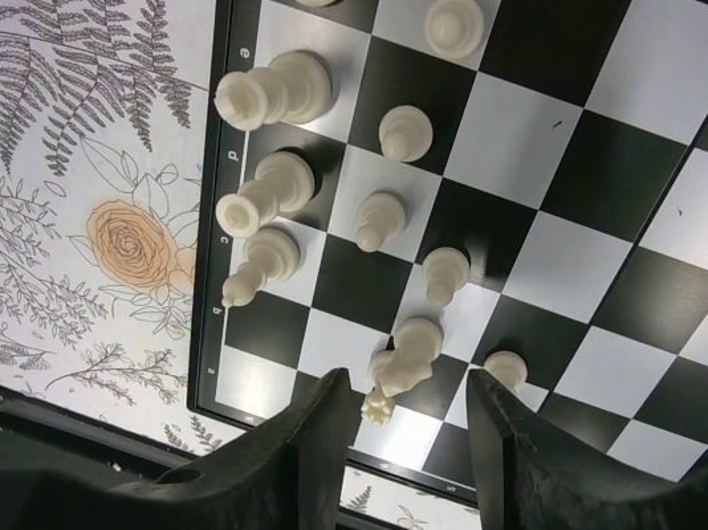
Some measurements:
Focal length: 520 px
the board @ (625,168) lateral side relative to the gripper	Right.
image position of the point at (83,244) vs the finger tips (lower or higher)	Higher.
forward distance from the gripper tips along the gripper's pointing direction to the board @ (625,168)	4.9 cm.
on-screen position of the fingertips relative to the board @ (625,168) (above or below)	Below.
